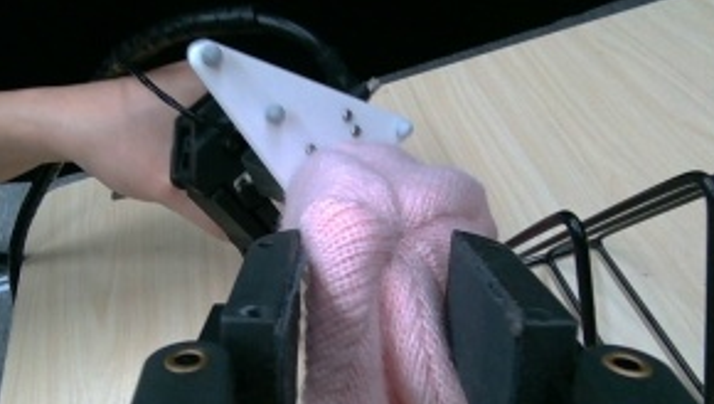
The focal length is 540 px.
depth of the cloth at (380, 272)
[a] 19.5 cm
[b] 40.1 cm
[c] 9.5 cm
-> [c] 9.5 cm
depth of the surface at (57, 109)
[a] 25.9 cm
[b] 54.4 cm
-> [a] 25.9 cm
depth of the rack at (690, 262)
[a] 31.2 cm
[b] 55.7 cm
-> [a] 31.2 cm
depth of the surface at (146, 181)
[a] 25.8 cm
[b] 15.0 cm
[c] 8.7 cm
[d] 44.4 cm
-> [a] 25.8 cm
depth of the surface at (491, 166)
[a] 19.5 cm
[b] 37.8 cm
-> [b] 37.8 cm
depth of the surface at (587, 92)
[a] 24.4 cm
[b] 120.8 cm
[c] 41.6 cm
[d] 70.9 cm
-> [c] 41.6 cm
